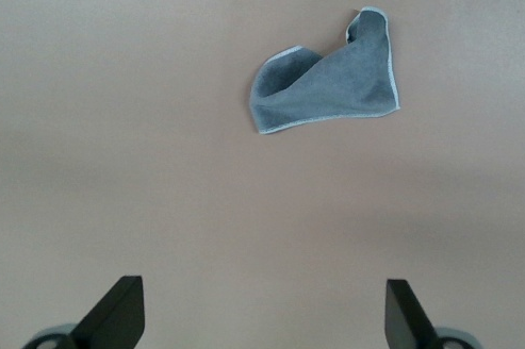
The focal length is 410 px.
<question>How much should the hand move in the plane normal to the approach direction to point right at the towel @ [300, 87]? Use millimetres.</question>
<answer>Right: 21 mm / up: 81 mm</answer>
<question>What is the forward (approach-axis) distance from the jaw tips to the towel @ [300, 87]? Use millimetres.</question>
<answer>380 mm</answer>
